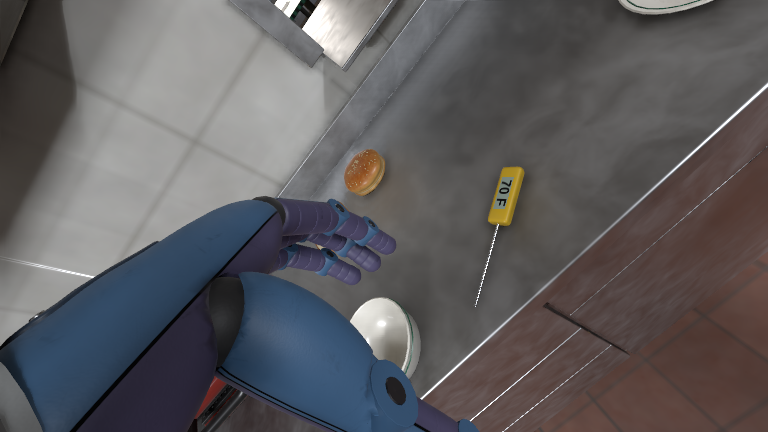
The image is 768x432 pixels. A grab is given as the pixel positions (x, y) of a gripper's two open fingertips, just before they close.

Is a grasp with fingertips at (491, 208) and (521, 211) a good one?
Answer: Yes

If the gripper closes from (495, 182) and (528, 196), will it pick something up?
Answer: Yes

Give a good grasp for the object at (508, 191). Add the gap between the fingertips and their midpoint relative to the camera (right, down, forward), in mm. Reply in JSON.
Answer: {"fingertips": [[486, 212], [522, 221]], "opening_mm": 58, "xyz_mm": [172, 1, 465]}

